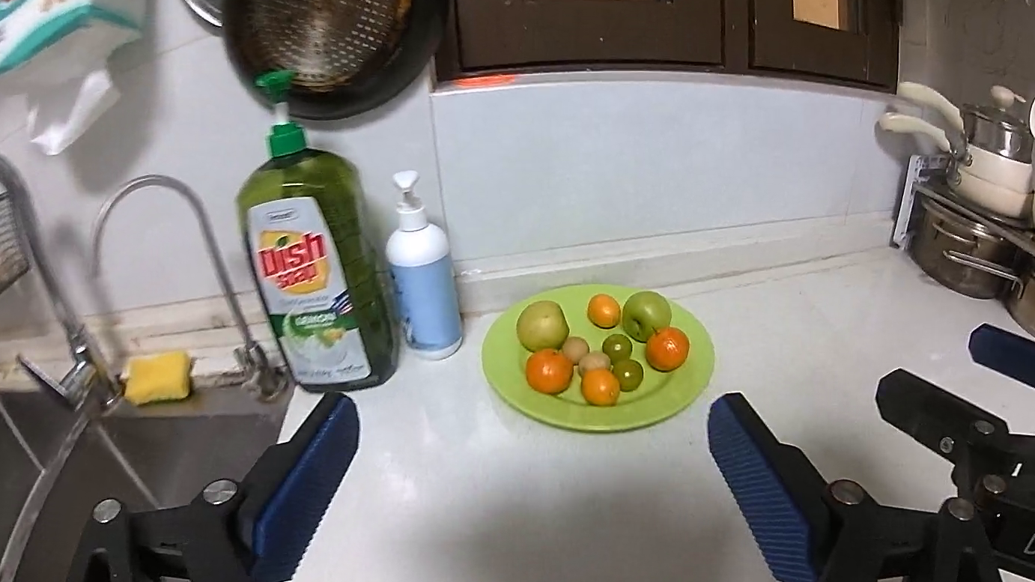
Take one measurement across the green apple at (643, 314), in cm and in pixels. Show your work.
True size ≈ 5.1 cm
Opposite edges: (624, 328), (666, 299)
Size in pixels = √((666 - 624)² + (328 - 299)²) = 51 px
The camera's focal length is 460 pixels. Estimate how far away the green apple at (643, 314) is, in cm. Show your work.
Depth = focal length · true size / size in pixels = 460 · 5.1 / 51 = 46.0 cm
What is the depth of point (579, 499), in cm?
30.2
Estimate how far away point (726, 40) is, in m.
0.510
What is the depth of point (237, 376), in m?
0.442
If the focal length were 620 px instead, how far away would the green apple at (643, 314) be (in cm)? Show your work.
Depth = focal length · true size / size in pixels = 620 · 5.1 / 51 = 62.0 cm
